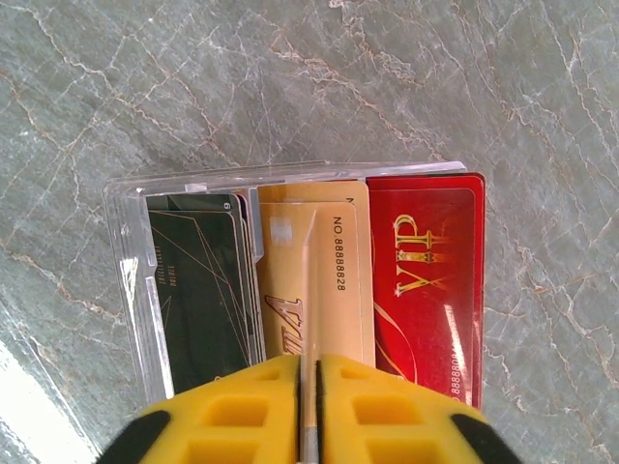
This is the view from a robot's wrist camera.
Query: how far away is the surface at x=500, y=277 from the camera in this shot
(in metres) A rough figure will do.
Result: 0.22
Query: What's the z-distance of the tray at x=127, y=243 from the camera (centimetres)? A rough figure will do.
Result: 15
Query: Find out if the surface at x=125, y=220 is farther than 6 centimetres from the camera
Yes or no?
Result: Yes
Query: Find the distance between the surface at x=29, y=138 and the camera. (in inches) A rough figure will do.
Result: 5
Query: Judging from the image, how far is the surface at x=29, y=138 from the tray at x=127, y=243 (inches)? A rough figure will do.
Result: 2
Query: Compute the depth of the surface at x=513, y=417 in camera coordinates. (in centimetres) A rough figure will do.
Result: 24
